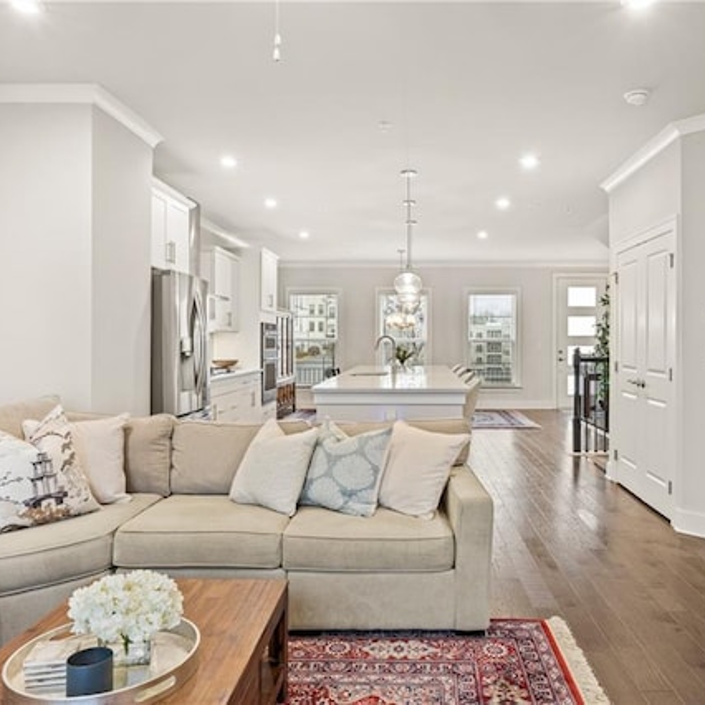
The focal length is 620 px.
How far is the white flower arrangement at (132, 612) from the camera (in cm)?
153.4
